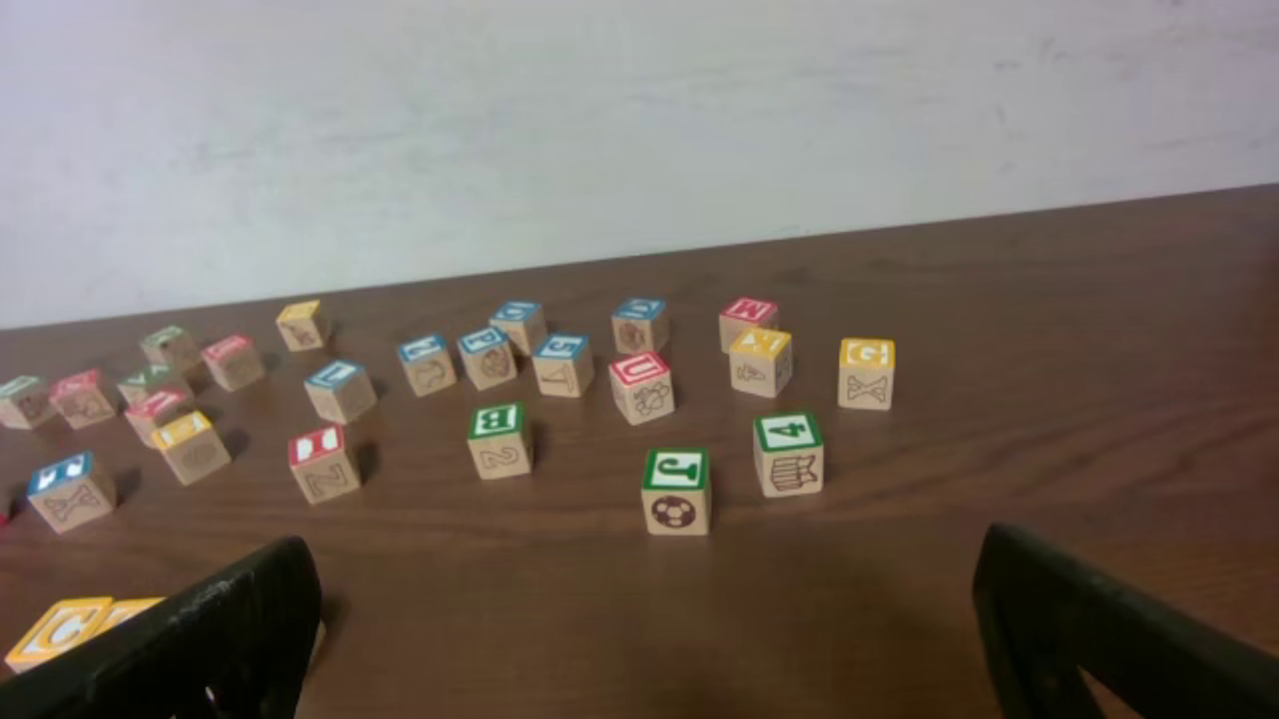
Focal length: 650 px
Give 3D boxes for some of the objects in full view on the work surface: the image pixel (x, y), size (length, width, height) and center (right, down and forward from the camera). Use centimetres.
1. wooden alphabet block: [676, 490]; [3.1, 2.5, 3.1]; [1.9, 6.8, 32.2] cm

